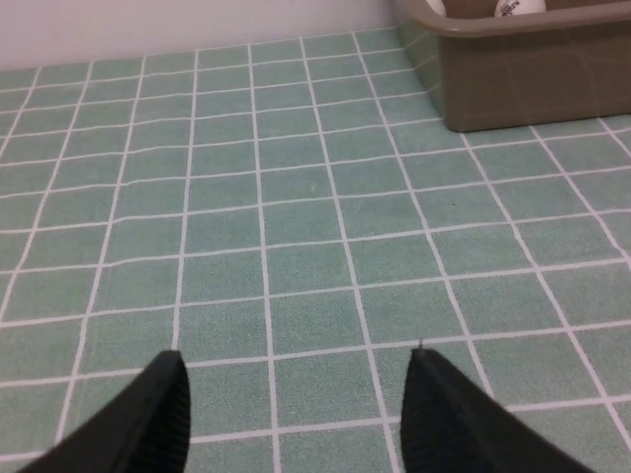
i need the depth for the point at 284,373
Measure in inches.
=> 11.0 inches
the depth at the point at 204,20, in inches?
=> 21.4 inches
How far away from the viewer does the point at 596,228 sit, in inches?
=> 13.6 inches
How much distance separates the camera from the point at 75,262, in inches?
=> 13.5 inches
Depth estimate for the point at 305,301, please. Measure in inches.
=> 12.3 inches
